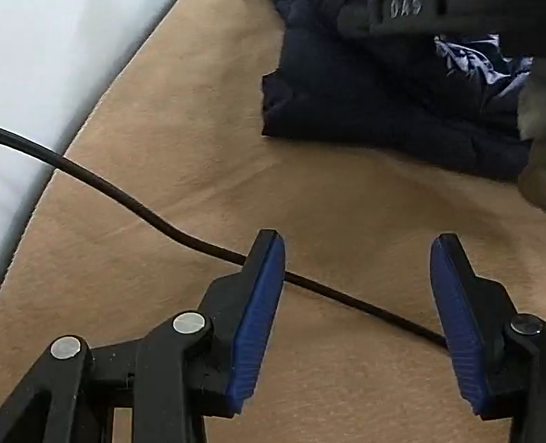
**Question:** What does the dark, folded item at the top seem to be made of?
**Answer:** Some kind of fabric

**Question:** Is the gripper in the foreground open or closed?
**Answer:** The gripper is open, with a wide gap between its two fingers.

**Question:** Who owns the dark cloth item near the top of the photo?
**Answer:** I can't tell who owns it from the photo.

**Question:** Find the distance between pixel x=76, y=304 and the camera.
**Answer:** approximately 172 mm

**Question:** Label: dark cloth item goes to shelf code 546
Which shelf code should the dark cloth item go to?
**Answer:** Shelf code 546

